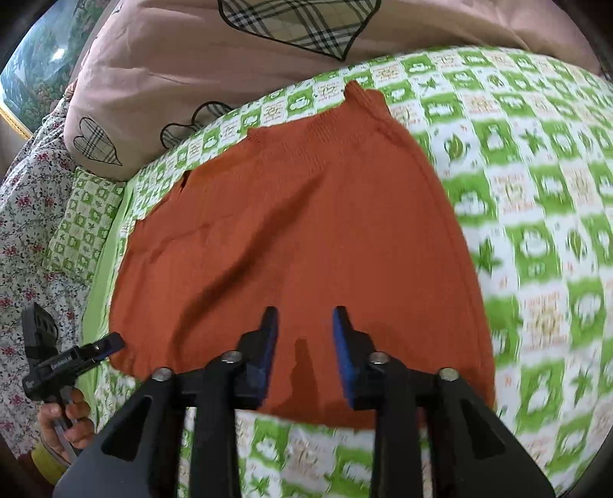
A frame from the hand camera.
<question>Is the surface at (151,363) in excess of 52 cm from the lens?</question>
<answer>no</answer>
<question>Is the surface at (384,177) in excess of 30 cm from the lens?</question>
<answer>no</answer>
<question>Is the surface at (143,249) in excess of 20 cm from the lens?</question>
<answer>yes</answer>
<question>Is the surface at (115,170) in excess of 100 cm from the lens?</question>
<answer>no</answer>
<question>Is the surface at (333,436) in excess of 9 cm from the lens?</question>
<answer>yes</answer>
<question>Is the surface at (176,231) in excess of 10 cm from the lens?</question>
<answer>yes</answer>
